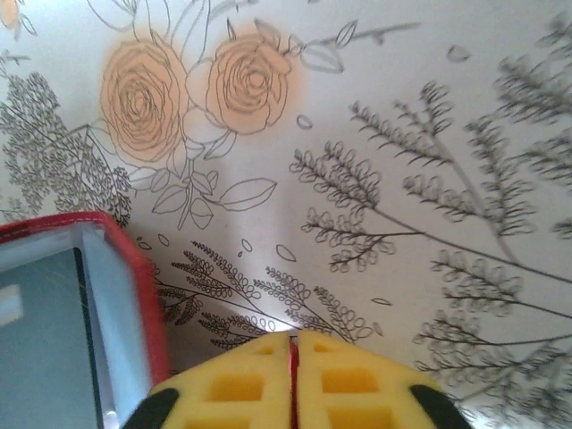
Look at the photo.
estimated 3D distance, point x=57, y=27 to point x=484, y=341: 17 centimetres
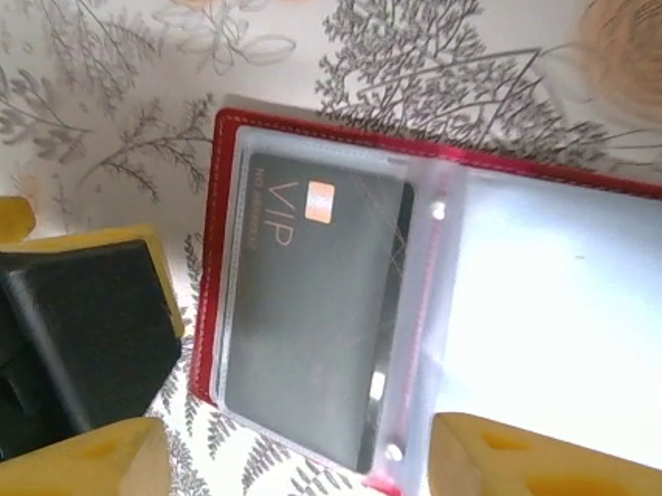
estimated 3D distance, point x=486, y=290 to point x=236, y=478: 12 centimetres
